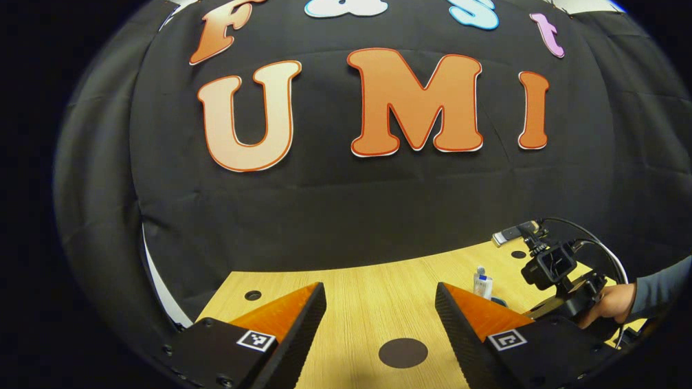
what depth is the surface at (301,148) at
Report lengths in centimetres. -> 55.8 centimetres from the camera.
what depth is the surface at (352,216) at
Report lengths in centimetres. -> 63.9 centimetres from the camera.
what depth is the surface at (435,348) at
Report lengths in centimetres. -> 33.6 centimetres from the camera.
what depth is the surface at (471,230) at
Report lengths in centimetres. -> 67.7 centimetres from the camera.
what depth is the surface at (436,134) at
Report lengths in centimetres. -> 53.6 centimetres from the camera.
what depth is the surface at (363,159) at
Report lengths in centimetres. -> 56.9 centimetres from the camera.
